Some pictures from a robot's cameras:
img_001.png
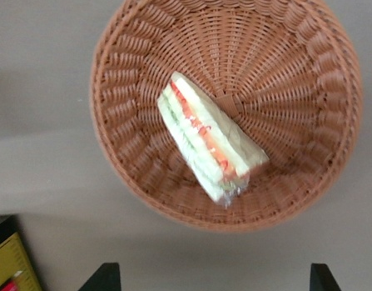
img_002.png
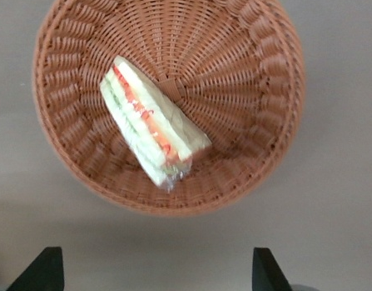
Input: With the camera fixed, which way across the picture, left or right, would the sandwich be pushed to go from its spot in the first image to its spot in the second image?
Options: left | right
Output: left
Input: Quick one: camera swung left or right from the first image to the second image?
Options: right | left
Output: right
